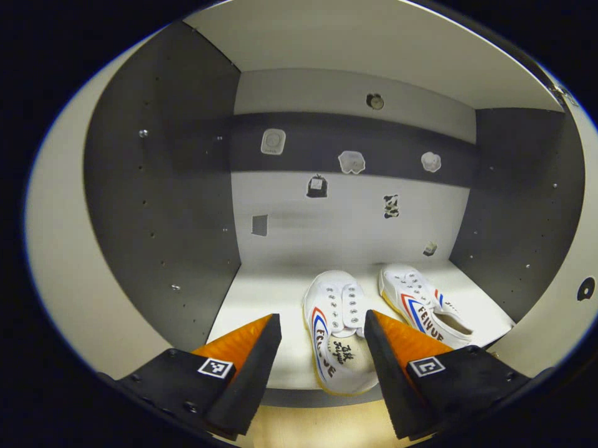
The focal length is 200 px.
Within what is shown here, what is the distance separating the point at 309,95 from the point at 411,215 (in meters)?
0.341

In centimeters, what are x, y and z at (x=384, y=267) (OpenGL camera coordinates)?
(16.3, -9.7, -35.2)

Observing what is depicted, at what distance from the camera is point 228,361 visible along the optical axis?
0.249 ft

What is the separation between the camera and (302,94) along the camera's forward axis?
0.285 meters

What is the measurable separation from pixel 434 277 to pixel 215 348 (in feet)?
1.452

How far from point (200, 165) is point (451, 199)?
491 millimetres

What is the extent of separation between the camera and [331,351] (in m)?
0.199

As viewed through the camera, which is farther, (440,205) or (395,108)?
(440,205)

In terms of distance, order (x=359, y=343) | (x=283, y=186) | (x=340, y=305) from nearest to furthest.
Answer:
(x=359, y=343)
(x=340, y=305)
(x=283, y=186)

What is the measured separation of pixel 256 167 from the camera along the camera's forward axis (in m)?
0.342

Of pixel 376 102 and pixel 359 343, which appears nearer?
pixel 359 343

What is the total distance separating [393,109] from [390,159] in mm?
116

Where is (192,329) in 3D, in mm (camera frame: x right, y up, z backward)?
(-138, -145, -188)

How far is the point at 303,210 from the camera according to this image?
0.375m

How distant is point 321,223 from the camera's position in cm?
38.6

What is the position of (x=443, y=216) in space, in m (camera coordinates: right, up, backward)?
(0.329, 0.022, -0.370)

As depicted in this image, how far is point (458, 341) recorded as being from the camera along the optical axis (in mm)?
135

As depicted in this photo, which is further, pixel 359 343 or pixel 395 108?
pixel 395 108

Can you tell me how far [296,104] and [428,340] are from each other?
39.3 cm

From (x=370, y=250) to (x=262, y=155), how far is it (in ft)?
1.024

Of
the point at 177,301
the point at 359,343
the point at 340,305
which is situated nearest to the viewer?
the point at 177,301

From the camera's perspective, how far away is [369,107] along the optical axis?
290mm

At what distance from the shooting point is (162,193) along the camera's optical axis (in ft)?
0.518
